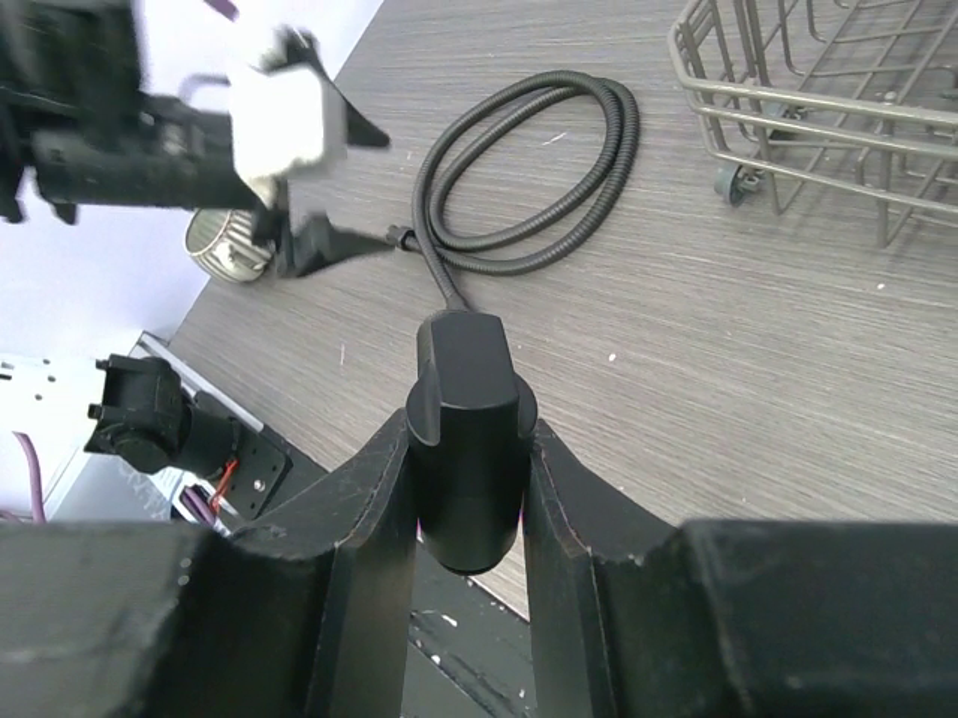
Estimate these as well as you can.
- Width across the small black T-shaped fitting seen at column 470, row 407, please.
- Roughly 22 millimetres.
- Depth to the black flexible hose seen at column 443, row 247, please.
- Roughly 554 millimetres.
